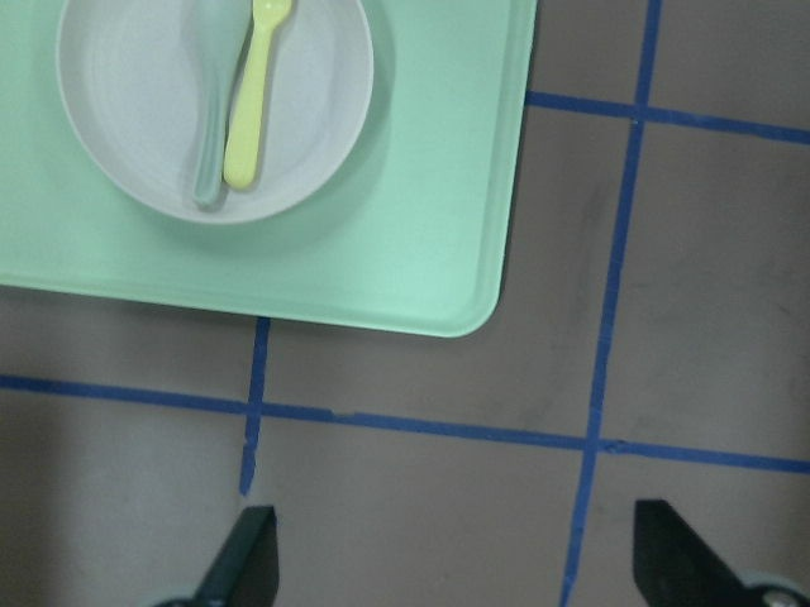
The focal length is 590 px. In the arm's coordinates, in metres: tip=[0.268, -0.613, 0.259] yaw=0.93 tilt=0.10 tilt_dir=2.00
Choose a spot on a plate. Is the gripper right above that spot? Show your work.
Plate: at (128, 70)
Where the gripper would land: (410, 381)
Offset right in the picture ≈ -0.185 m
Offset up in the picture ≈ 0.216 m
Picture right, in the arm's axes = (cos(yaw), sin(yaw)) = (cos(0.93), sin(0.93)) = (0.598, 0.802)
Picture up, in the arm's axes = (-sin(yaw), cos(yaw)) = (-0.802, 0.598)
Move = offset right · picture right + offset up · picture up = -0.185 · (0.598, 0.802) + 0.216 · (-0.802, 0.598) = (-0.284, -0.019) m
New position = tip + move = (0.268, -0.613) + (-0.284, -0.019) = (-0.016, -0.632) m
Length of the move = √((-0.284)² + (-0.019)²) = 0.285 m
Lined up (within 0.02 m)? 0.285 ≥ 0.02, so no
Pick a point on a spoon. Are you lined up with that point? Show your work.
Spoon: at (215, 44)
Where the gripper would land: (410, 381)
Offset right in the picture ≈ -0.127 m
Offset up in the picture ≈ 0.232 m
Picture right, in the arm's axes = (cos(yaw), sin(yaw)) = (cos(0.93), sin(0.93)) = (0.598, 0.802)
Picture up, in the arm's axes = (-sin(yaw), cos(yaw)) = (-0.802, 0.598)
Move = offset right · picture right + offset up · picture up = -0.127 · (0.598, 0.802) + 0.232 · (-0.802, 0.598) = (-0.262, 0.037) m
New position = tip + move = (0.268, -0.613) + (-0.262, 0.037) = (0.006, -0.576) m
Length of the move = √((-0.262)² + 0.037²) = 0.265 m
Lined up (within 0.02 m)? 0.265 ≥ 0.02, so no
